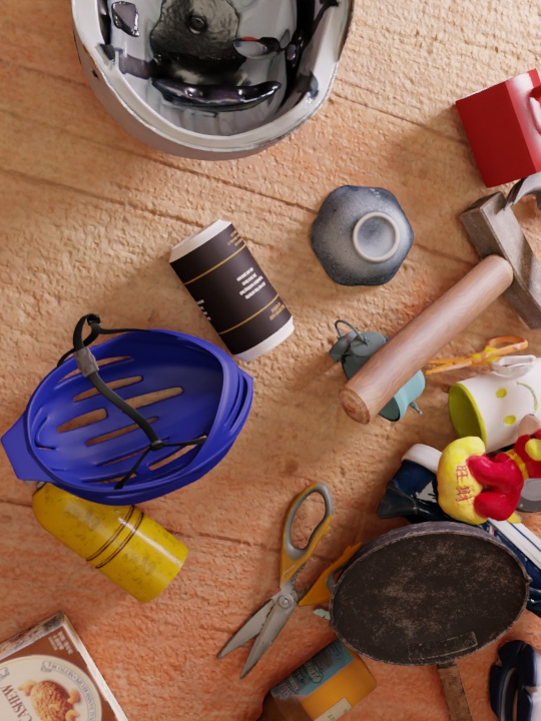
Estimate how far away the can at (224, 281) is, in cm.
89.8
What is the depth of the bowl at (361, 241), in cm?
94.2
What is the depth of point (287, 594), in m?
0.963
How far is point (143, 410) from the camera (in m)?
0.738
